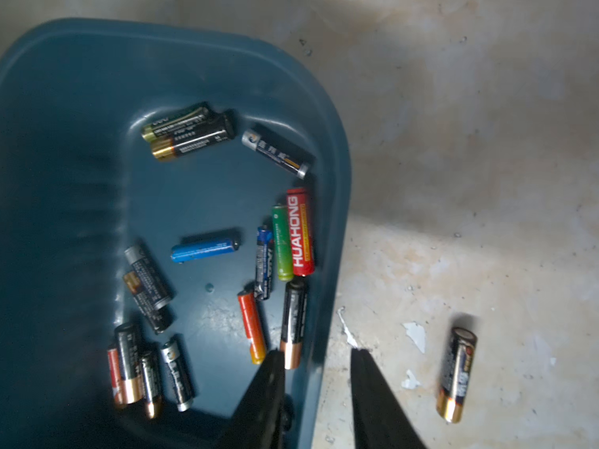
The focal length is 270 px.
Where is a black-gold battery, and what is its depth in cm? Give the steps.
Pixel: (460, 358)
Edges: (446, 420), (465, 329)
Apparent span = sqrt((465 - 446)^2 + (420 - 329)^2) = 93 px
Physical span ≈ 5.1 cm
Distance = focal length * physical span / apparent span = 270 * 5.1 / 93 = 14.8 cm
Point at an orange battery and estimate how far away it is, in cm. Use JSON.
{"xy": [246, 298], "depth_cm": 16.5}
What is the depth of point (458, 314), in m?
0.160
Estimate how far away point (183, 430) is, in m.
0.186
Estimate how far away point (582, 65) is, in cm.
13.9
